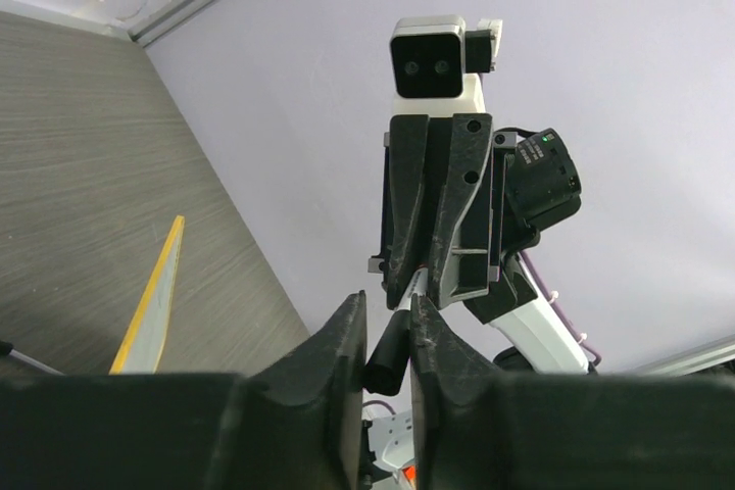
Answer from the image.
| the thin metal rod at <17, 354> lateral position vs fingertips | left 13.1 inches |
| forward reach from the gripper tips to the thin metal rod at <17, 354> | 3.8 inches |
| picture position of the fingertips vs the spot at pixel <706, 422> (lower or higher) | higher |
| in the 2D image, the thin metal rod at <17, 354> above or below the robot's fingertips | below |
